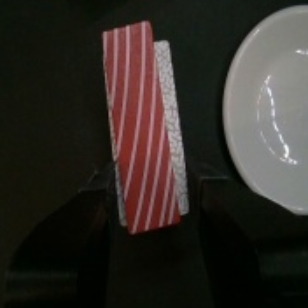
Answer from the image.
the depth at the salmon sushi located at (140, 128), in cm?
13.0 cm
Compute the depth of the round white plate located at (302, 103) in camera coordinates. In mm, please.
177 mm
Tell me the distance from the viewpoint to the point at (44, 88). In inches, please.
7.5 in
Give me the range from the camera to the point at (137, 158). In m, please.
0.129 m
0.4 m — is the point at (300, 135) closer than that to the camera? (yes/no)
yes
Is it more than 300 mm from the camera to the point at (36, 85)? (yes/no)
no
